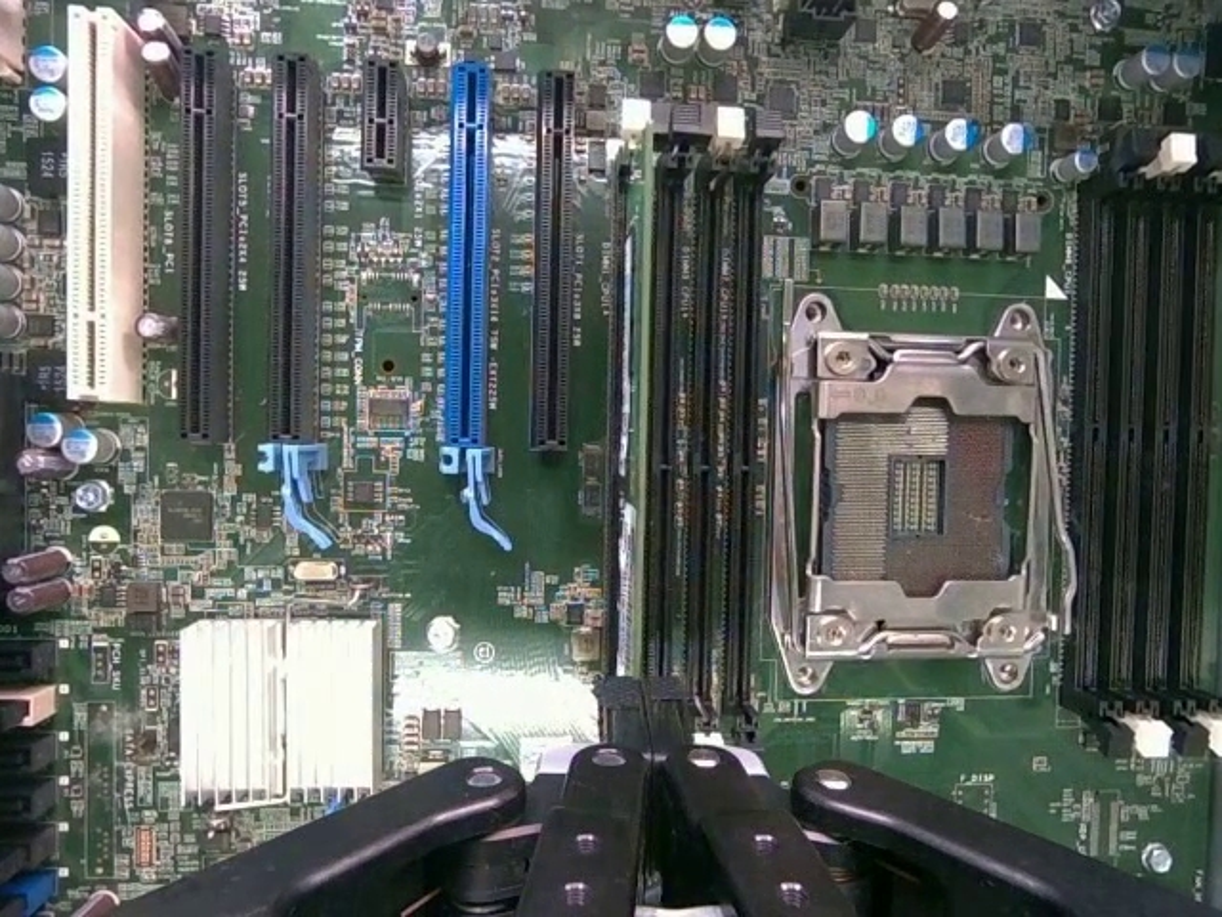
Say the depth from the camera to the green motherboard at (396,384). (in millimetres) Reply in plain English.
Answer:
It's about 184 millimeters away.
